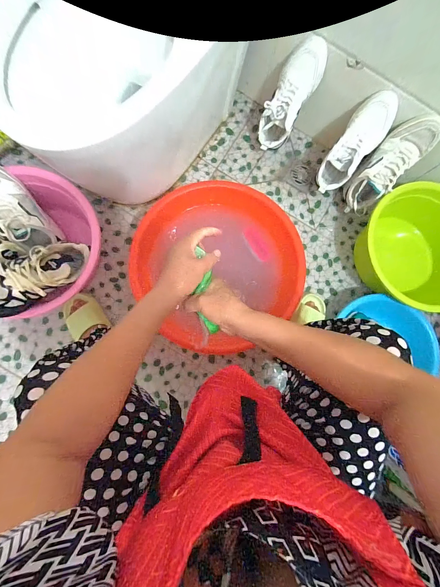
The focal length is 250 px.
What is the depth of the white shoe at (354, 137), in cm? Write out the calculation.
Opposite edges: (390, 90), (323, 193)
Actual span across the line of sight ≈ 37.4 cm
Apparent span = √((390 - 323)² + (193 - 90)²) = 123 px
Depth = focal length · actual span / apparent span = 250 · 37.4 / 123 = 76.0 cm
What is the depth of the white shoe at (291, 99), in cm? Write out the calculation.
Opposite edges: (323, 38), (260, 148)
Actual span across the line of sight ≈ 37.7 cm
Apparent span = √((323 - 260)² + (148 - 38)²) = 127 px
Depth = focal length · actual span / apparent span = 250 · 37.7 / 127 = 74.2 cm
